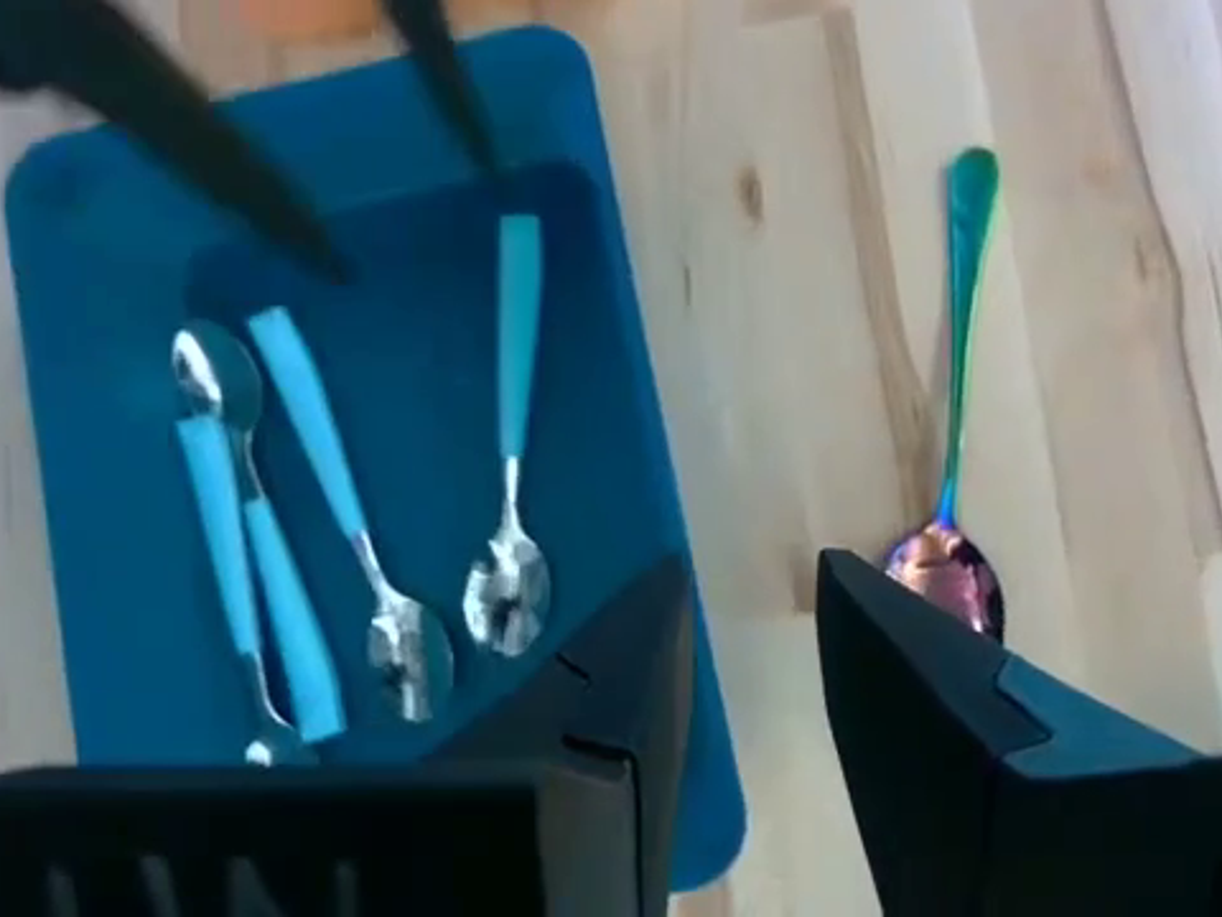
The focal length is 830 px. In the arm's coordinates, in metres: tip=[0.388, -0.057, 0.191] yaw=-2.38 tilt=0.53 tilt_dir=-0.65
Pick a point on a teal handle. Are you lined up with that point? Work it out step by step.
Teal handle: at (520, 227)
Going straight down, the gripper lands at: (774, 601)
Gap right in the image ≈ -0.091 m
Gap up in the image ≈ 0.134 m
Image right, in the arm's axes = (cos(yaw), sin(yaw)) = (cos(-2.38), sin(-2.38)) = (-0.724, -0.690)
Image up, in the arm's axes = (-sin(yaw), cos(yaw)) = (0.690, -0.724)
Move = gap right × image right + gap up × image up = -0.091 × (-0.724, -0.690) + 0.134 × (0.690, -0.724) = (0.158, -0.034) m
Target = tip + move = (0.388, -0.057) + (0.158, -0.034) = (0.546, -0.091) m
Distance to move = √(0.158² + (-0.034)²) = 0.162 m
Lined up (within 0.02 m)? 0.162 ≥ 0.02, so no
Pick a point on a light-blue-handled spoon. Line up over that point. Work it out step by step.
Light-blue-handled spoon: at (502, 602)
Going straight down, the gripper lands at: (774, 601)
Gap right in the image ≈ -0.093 m
Gap up in the image ≈ -0.001 m
Image right, in the arm's axes = (cos(yaw), sin(yaw)) = (cos(-2.38), sin(-2.38)) = (-0.724, -0.690)
Image up, in the arm's axes = (-sin(yaw), cos(yaw)) = (0.690, -0.724)
Move = gap right × image right + gap up × image up = -0.093 × (-0.724, -0.690) + (-0.001) × (0.690, -0.724) = (0.067, 0.065) m
Target = tip + move = (0.388, -0.057) + (0.067, 0.065) = (0.455, 0.008) m
Distance to move = √(0.067² + 0.065²) = 0.093 m
Lined up before moving (within 0.02 m)? 0.093 ≥ 0.02, so no
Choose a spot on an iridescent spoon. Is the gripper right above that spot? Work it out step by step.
Iridescent spoon: at (938, 564)
Going straight down, the gripper lands at: (774, 601)
Gap right in the image ≈ 0.056 m
Gap up in the image ≈ 0.012 m
Image right, in the arm's axes = (cos(yaw), sin(yaw)) = (cos(-2.38), sin(-2.38)) = (-0.724, -0.690)
Image up, in the arm's axes = (-sin(yaw), cos(yaw)) = (0.690, -0.724)
Move = gap right × image right + gap up × image up = 0.056 × (-0.724, -0.690) + 0.012 × (0.690, -0.724) = (-0.032, -0.047) m
Target = tip + move = (0.388, -0.057) + (-0.032, -0.047) = (0.356, -0.104) m
Distance to move = √((-0.032)² + (-0.047)²) = 0.057 m
Lined up (within 0.02 m)? 0.057 ≥ 0.02, so no
